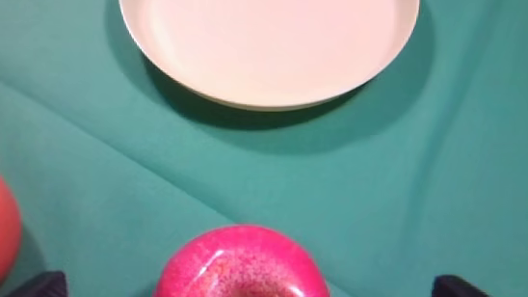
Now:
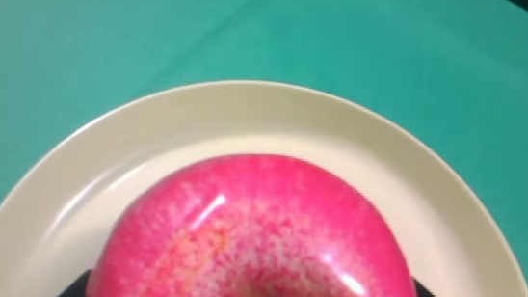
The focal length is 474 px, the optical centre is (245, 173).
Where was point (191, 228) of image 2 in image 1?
moved
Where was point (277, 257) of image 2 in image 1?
moved
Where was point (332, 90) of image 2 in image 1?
out of view
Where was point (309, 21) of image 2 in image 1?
out of view
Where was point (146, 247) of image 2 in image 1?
moved
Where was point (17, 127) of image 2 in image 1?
out of view
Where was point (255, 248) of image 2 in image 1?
moved
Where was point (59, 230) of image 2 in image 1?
out of view
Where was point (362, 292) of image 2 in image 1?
moved
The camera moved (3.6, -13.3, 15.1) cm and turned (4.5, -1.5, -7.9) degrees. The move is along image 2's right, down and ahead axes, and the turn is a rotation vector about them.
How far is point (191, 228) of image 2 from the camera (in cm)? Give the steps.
Same point in image 1: it moved, so can't triangulate
Estimated depth: about 8.3 cm
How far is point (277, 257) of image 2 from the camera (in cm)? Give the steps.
Same point in image 1: it moved, so can't triangulate
Estimated depth: about 8.3 cm
